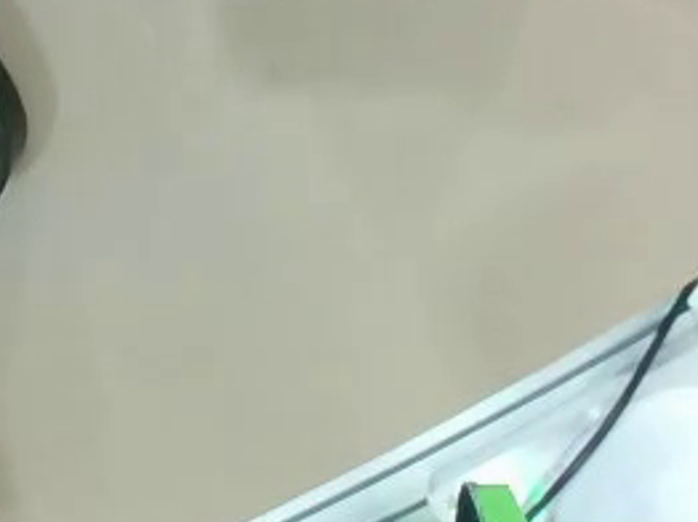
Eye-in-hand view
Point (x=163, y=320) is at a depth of 36.2 cm.
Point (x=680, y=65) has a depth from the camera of 32.5 cm.
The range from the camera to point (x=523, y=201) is 34.4 cm.
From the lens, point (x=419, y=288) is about 35.8 cm away.
